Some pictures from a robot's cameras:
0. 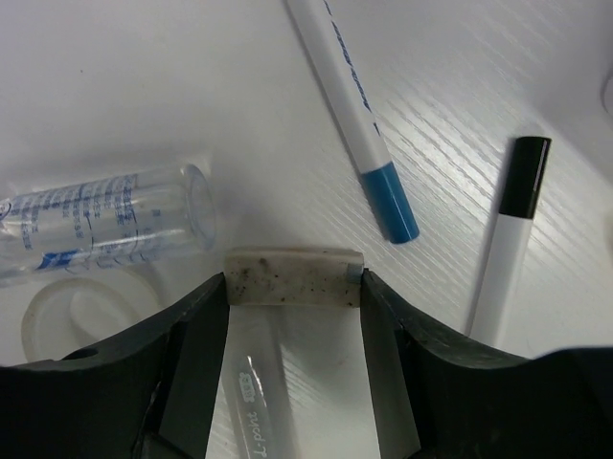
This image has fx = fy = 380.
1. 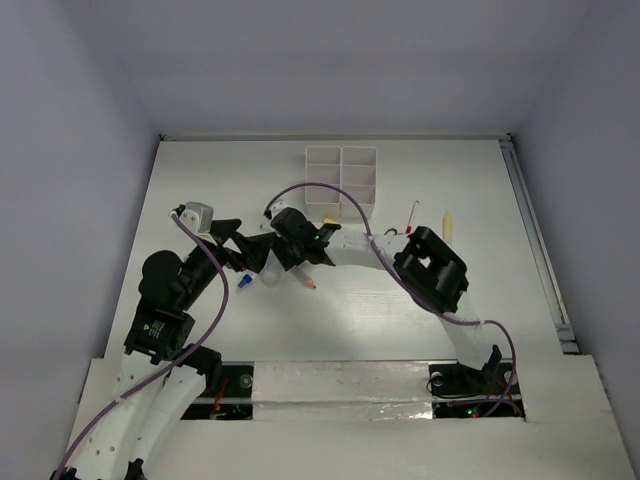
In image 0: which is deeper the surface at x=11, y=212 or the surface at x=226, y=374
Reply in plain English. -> It would be the surface at x=226, y=374.
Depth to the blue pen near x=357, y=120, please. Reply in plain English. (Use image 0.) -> It's 0.141 meters away.
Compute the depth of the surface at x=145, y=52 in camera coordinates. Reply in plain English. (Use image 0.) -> Depth: 0.140 meters.
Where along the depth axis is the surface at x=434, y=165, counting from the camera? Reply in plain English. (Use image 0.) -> Approximately 0.147 meters.
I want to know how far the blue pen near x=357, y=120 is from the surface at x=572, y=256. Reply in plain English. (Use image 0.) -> Around 0.104 meters, point to point.
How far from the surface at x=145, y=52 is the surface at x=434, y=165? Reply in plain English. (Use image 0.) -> I'd say 0.118 meters.
